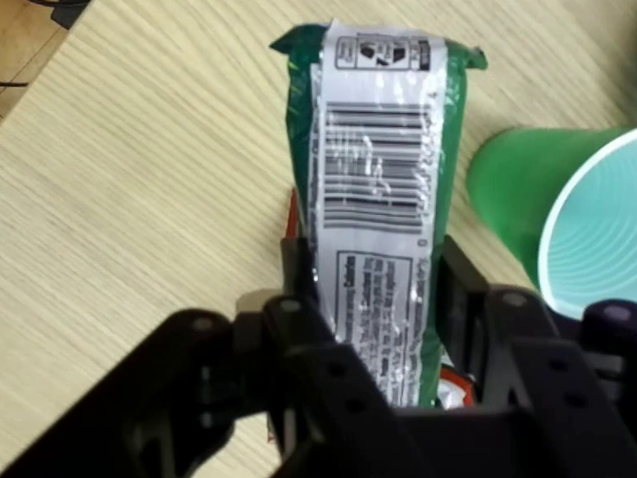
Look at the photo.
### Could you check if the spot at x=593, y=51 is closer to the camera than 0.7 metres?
yes

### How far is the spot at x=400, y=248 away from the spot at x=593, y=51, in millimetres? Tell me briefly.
The spot at x=400, y=248 and the spot at x=593, y=51 sit about 235 millimetres from each other.

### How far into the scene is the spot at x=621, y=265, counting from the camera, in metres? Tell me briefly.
The range from the camera to the spot at x=621, y=265 is 0.294 metres.

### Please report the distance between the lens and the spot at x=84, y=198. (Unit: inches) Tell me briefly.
In this image, the depth of the spot at x=84, y=198 is roughly 12.2 inches.

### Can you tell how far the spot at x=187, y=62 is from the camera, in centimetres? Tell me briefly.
From the viewpoint of this photo, the spot at x=187, y=62 is 29.7 centimetres away.

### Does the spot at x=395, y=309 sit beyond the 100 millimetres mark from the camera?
yes

